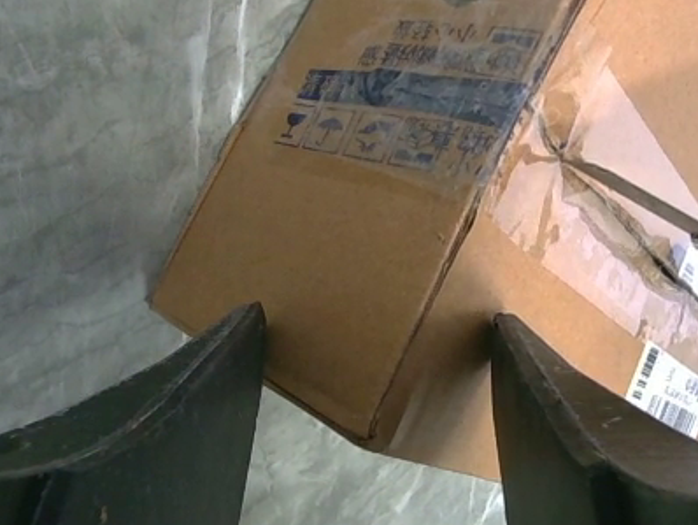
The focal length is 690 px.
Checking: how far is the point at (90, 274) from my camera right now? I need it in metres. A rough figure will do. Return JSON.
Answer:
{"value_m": 0.18}
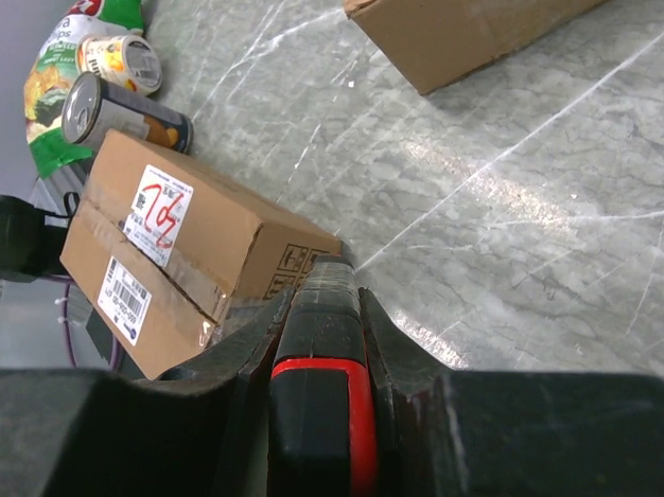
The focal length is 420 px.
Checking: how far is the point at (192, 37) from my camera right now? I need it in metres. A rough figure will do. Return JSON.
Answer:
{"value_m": 0.52}
